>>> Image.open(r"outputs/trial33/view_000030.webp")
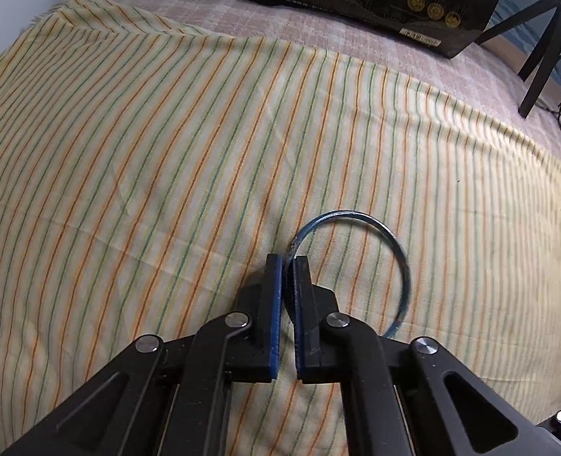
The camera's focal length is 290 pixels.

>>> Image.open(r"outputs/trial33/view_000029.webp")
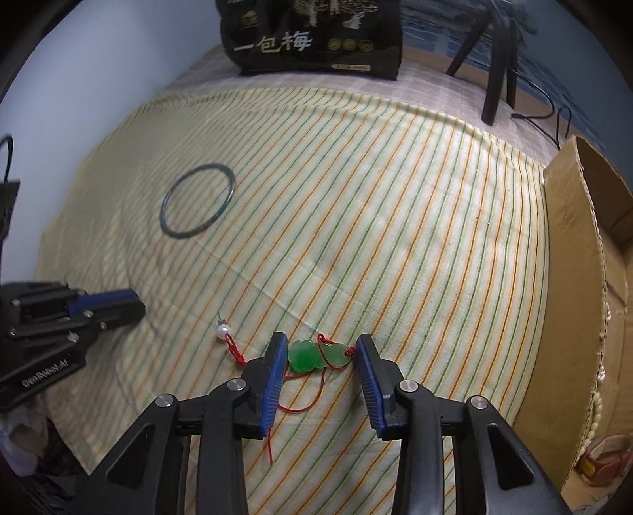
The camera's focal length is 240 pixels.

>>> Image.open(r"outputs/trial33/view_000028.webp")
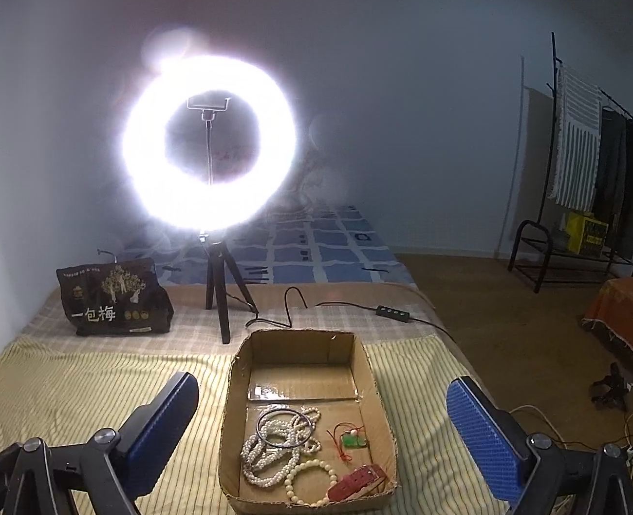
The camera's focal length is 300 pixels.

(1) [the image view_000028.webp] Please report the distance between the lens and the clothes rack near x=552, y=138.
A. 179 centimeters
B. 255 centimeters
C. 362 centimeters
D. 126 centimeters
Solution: D.
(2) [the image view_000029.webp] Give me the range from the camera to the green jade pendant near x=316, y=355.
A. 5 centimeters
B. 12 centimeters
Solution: B.
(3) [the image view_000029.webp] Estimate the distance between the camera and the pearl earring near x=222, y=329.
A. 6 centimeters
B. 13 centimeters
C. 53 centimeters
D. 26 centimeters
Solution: B.
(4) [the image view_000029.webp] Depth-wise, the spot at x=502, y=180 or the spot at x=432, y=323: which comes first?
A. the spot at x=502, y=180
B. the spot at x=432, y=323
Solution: B.
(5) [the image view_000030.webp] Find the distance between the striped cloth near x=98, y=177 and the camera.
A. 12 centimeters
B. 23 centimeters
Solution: A.
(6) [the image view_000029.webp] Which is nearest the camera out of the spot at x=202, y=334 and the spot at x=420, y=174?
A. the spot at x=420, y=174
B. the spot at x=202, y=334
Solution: B.
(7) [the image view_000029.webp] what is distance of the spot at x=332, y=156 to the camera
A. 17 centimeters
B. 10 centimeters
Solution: A.
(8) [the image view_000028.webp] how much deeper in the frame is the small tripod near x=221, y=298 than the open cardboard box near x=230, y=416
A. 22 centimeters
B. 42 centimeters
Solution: A.
